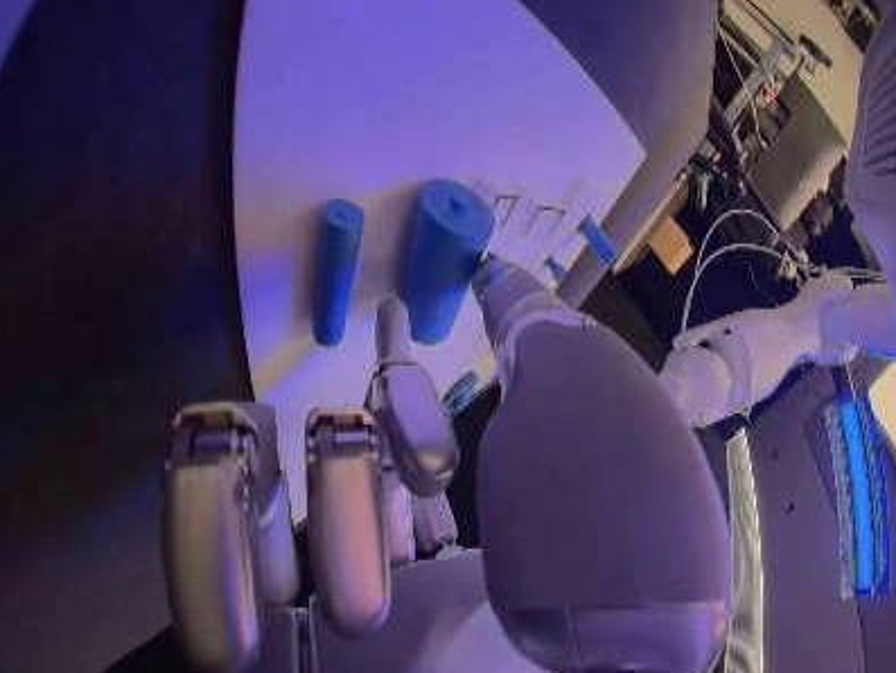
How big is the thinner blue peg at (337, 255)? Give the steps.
Real span ≈ 4.9 cm
Edges: (328, 347), (344, 199)
Span in pixels = √((344 - 328)² + (347 - 199)²) = 149 px
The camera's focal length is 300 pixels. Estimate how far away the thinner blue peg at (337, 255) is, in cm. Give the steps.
Distance from the camera = focal length · real span / span in pixels = 300 · 4.9 / 149 = 9.9 cm
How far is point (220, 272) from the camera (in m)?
0.080
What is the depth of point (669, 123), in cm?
27.0
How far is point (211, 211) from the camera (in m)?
0.065
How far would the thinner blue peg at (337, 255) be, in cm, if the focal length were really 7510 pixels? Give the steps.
Distance from the camera = focal length · real span / span in pixels = 7510 · 4.9 / 149 = 247.0 cm
